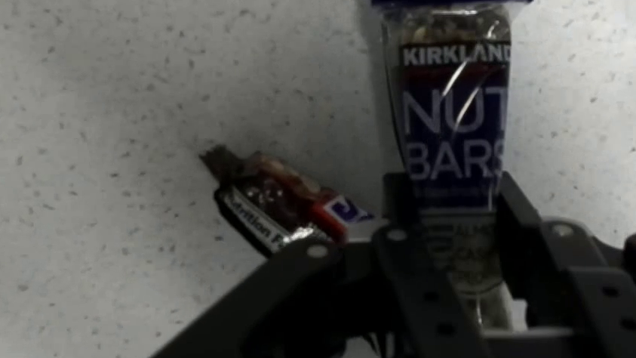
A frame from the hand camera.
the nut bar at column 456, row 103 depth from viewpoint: 137 millimetres
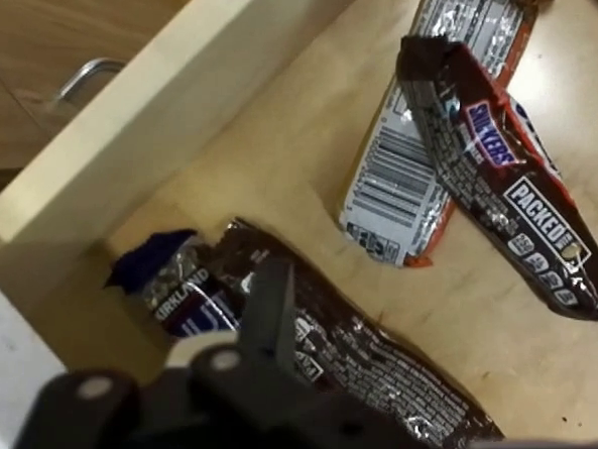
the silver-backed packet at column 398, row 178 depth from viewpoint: 272 millimetres
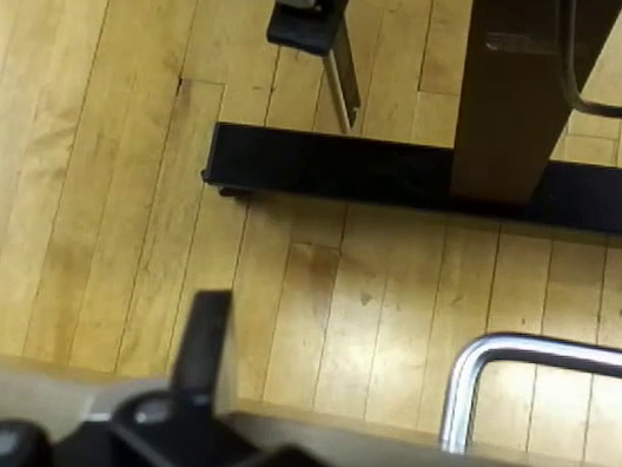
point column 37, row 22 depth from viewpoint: 1101 millimetres
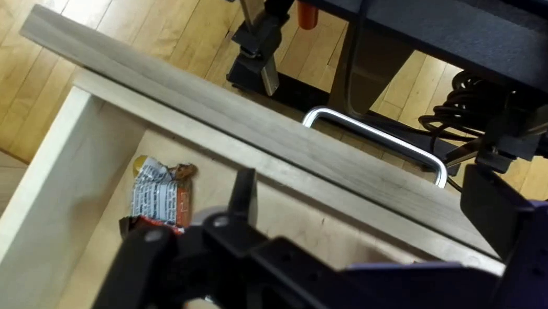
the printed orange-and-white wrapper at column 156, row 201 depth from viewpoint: 286 millimetres
